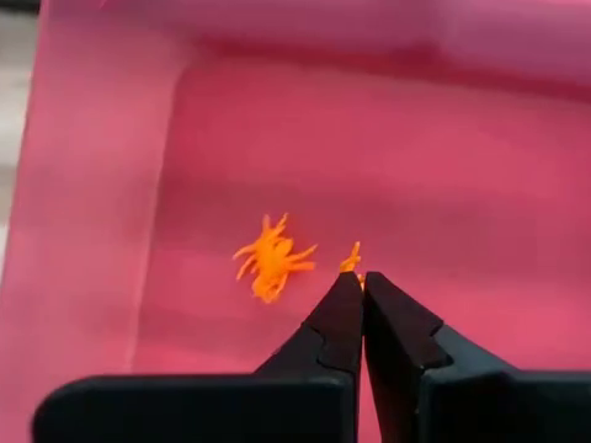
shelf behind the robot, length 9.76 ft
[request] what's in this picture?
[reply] A black gripper is over a pinkish-red bin holding a small orange plastic spider, with another bit of orange partly hidden by the fingertips.
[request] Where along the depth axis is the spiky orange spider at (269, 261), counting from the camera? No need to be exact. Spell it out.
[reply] Seven inches
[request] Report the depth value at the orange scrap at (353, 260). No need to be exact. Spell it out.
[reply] Seven inches
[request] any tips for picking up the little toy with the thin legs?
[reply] Grip it gently around the central body, since the thin legs could bend or snap.
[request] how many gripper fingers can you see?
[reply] two fingers
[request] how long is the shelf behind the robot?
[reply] The shelf behind the robot is 9.76 ft long.
